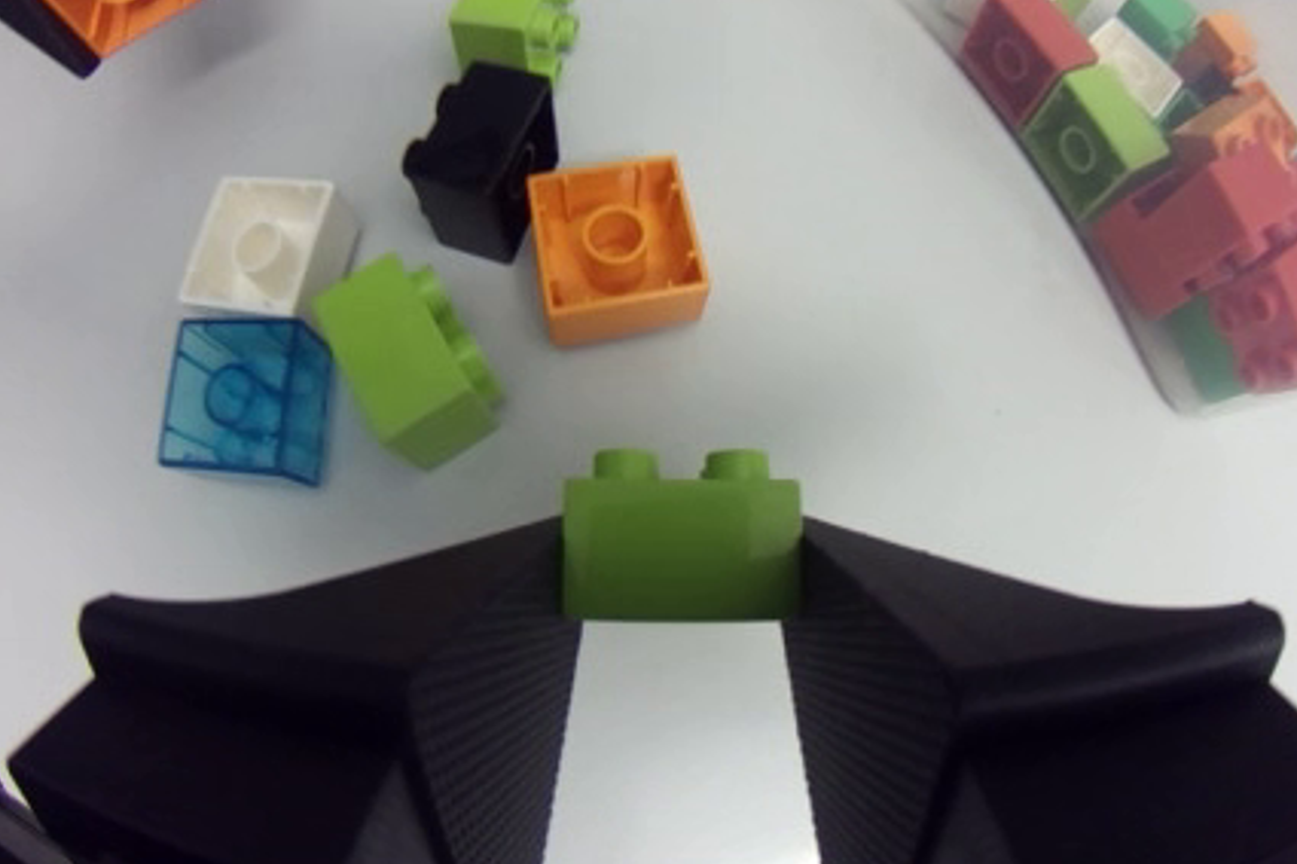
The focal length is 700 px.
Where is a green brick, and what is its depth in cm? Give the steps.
Position in the image: (682, 532)
Endpoints: (563, 535), (801, 535)
Size in pixels = 801 - 563 = 238 px
Real size: about 3.0 cm
Distance from the camera = focal length * real size / size in pixels = 700 * 3.0 / 238 = 8.8 cm
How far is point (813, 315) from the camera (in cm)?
15.7
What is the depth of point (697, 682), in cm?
12.7
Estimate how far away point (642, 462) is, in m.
0.09
